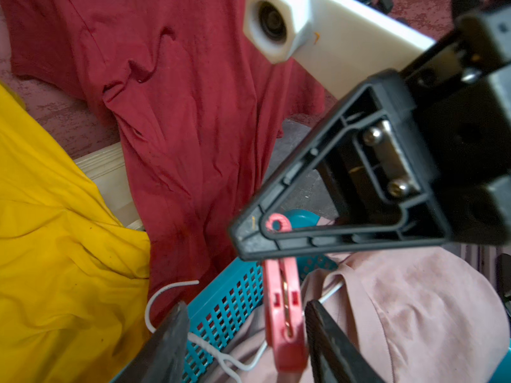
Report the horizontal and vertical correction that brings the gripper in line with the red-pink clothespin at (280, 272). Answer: Right by 1.3 centimetres and up by 2.4 centimetres
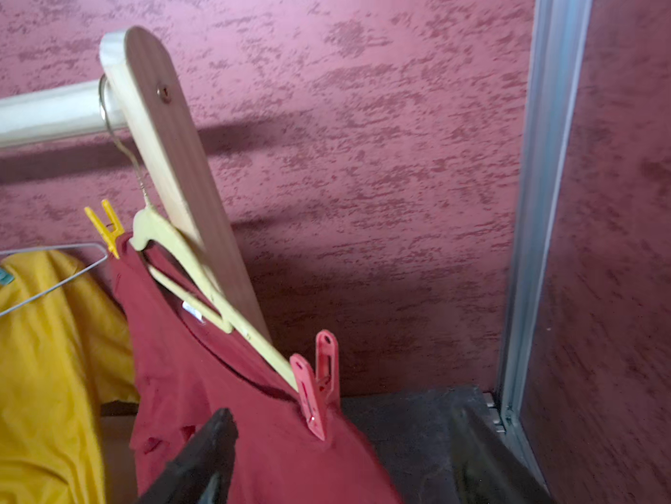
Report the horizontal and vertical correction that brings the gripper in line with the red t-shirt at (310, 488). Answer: Left by 1.8 centimetres and down by 12.3 centimetres
